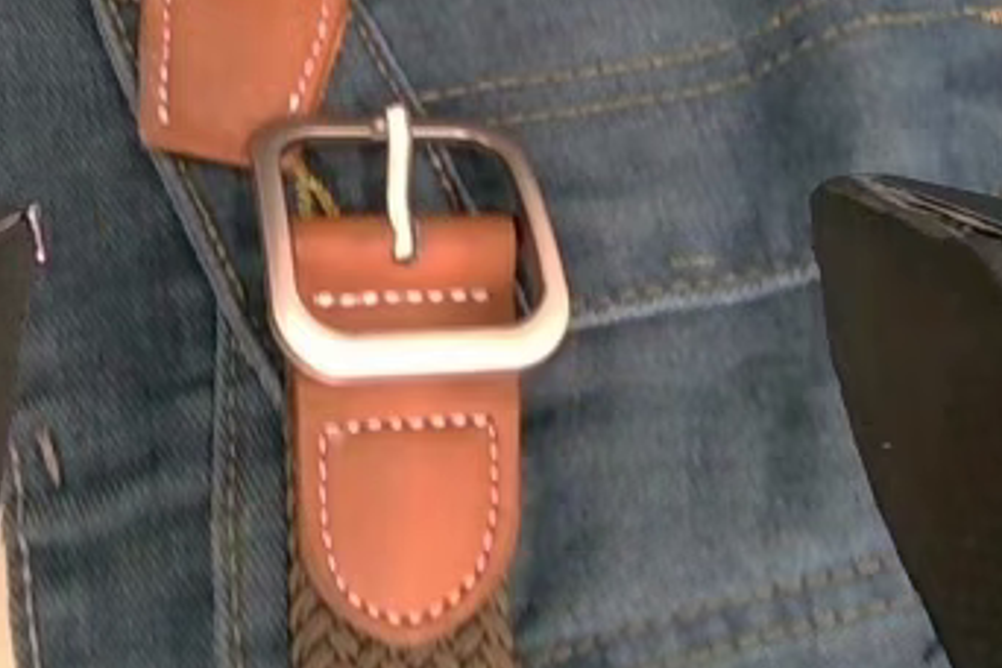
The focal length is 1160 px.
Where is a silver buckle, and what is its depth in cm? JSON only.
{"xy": [338, 358], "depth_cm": 13.8}
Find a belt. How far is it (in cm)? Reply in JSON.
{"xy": [402, 338], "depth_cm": 14.1}
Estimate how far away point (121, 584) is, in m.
0.15
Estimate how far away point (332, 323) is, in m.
0.14
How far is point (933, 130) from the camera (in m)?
0.18
